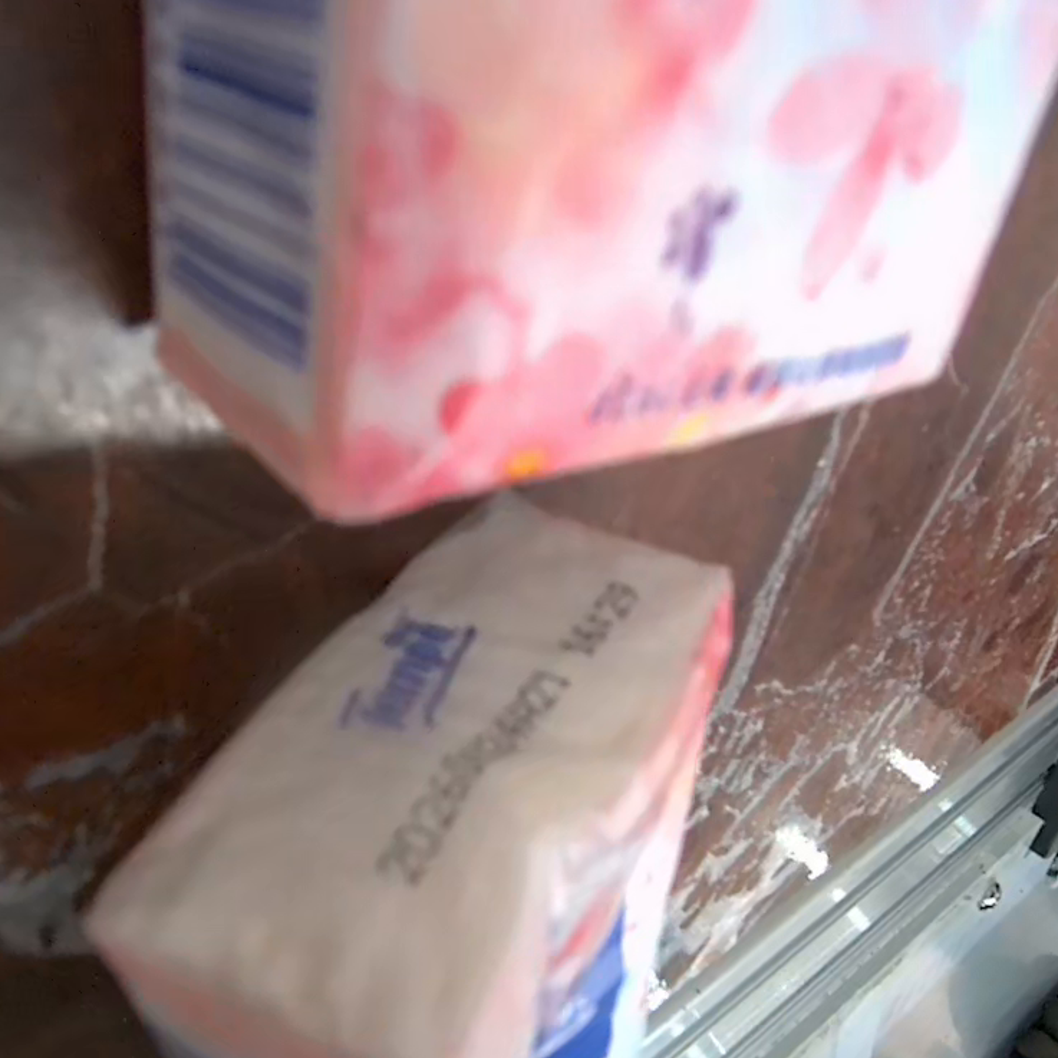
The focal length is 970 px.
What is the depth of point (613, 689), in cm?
7.0
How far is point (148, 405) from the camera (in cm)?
6.4
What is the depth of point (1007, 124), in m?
0.057
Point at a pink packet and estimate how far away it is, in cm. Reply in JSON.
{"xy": [615, 29], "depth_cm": 3.8}
